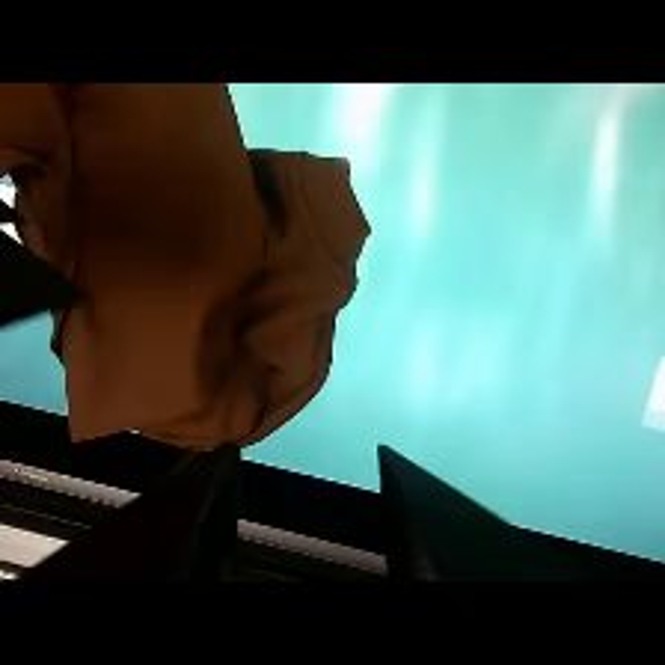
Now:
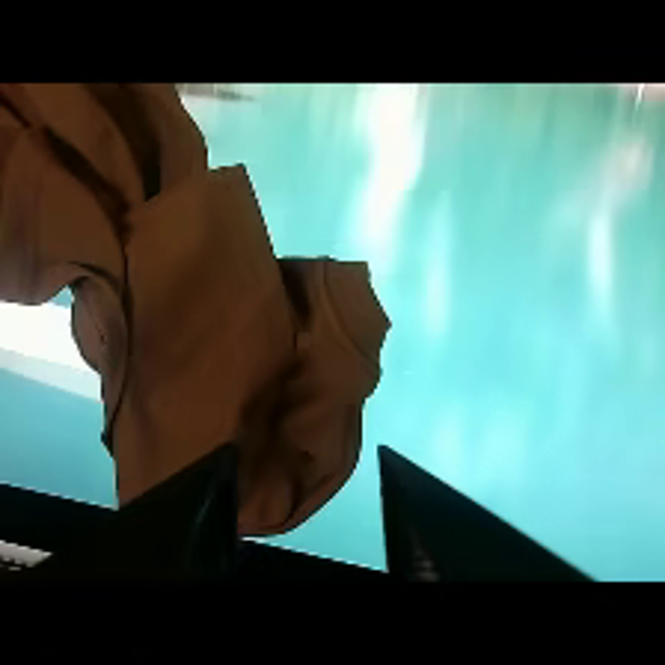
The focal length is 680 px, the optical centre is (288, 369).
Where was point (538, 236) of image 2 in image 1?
[540, 133]
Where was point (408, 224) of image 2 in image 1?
[397, 112]
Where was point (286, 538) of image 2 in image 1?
[251, 449]
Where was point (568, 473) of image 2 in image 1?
[546, 392]
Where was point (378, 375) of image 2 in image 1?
[354, 285]
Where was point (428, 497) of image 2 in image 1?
on the gripper
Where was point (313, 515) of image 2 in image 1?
[279, 426]
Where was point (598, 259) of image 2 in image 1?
[601, 163]
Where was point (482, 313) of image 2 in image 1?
[471, 218]
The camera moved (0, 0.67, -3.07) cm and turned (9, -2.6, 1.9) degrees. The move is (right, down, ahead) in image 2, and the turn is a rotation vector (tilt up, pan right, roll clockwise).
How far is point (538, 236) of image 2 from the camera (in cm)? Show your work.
In image 1: (540, 133)
Lens distortion: small
With the camera's turn undone = (540, 133) rotated by (-9, 2.6, -1.9) degrees = (558, 236)
Shift in x = 558 − 538 = 20 px
Pixels from centre = 558 − 288 = 270 px
Depth = (focal length × move right − pixels from centre × move ahead) ÷ shift = (680 × 0 − 270 × (-3.07)) ÷ 20 = (0 − (-828.9)) ÷ 20 = 828.9 ÷ 20 = 41.4 cm
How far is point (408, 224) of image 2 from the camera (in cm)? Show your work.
In image 1: (397, 112)
Lens distortion: small
With the camera's turn undone = (397, 112) rotated by (-9, 2.6, -1.9) degrees = (417, 223)
Shift in x = 417 − 408 = 9 px, too small to triangulate
Depth by eye ≈ 43.3 cm
